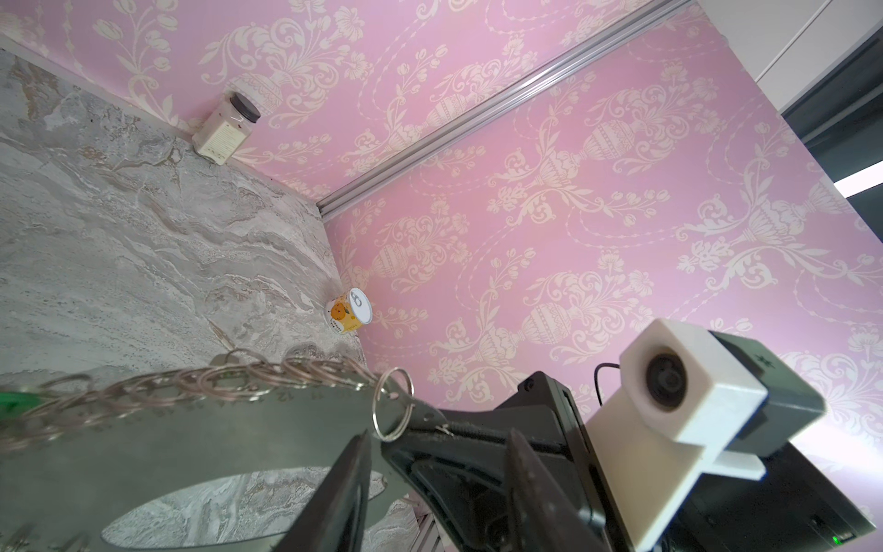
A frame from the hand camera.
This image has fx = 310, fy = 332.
Determine whether the can at <351, 313> is narrower than 5 centimetres. Answer yes or no.
no
From this vantage point, how far off is the can at <351, 313>?
61.2 centimetres
